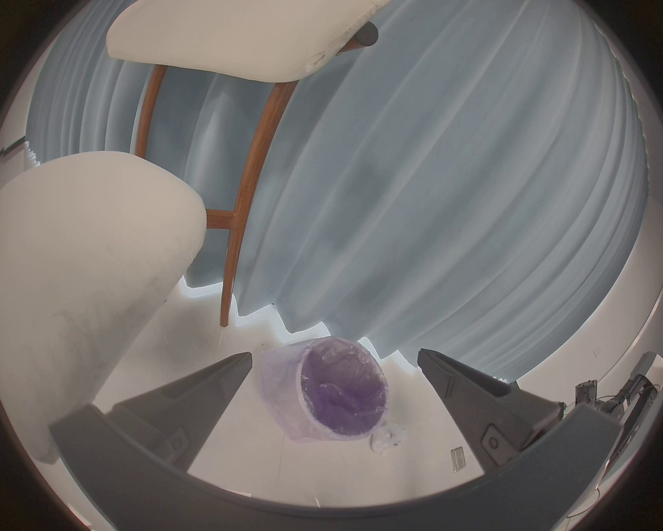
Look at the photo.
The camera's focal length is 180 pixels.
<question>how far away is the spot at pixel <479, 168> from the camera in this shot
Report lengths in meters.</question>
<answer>0.311 meters</answer>
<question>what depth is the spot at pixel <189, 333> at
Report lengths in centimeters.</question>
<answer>44.0 centimeters</answer>
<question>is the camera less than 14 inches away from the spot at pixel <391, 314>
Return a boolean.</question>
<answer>False</answer>
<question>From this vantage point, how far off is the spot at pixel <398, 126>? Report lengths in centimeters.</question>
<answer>28.0 centimeters</answer>
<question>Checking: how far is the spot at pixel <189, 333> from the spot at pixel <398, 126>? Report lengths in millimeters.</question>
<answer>759 millimeters</answer>
